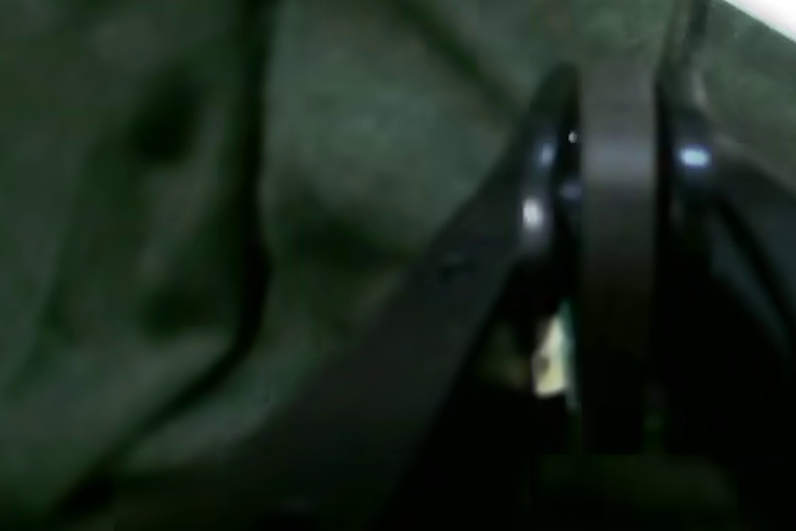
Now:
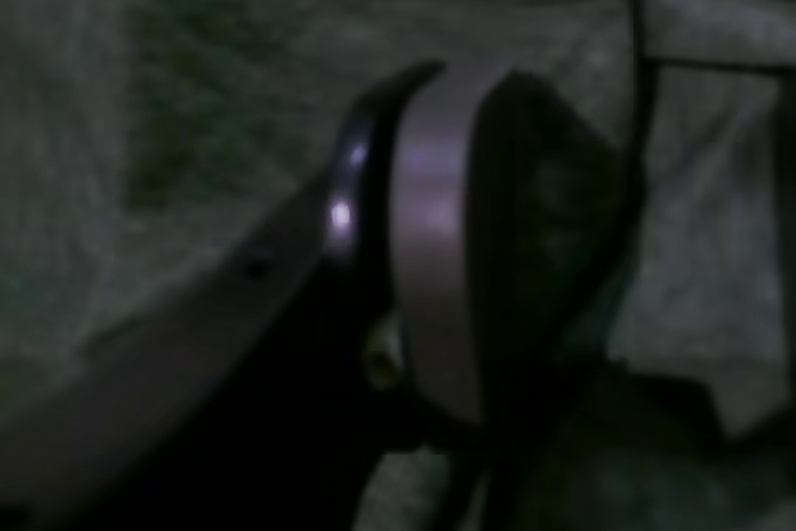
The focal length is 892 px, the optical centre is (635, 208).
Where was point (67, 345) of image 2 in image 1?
out of view
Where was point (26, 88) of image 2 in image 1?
out of view
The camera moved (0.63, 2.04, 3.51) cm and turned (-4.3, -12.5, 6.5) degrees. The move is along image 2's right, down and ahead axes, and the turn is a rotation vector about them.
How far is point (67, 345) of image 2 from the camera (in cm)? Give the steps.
In image 1: out of view, so can't triangulate
Depth: about 14.8 cm
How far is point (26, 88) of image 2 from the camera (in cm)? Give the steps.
In image 1: out of view, so can't triangulate
Depth: about 14.3 cm
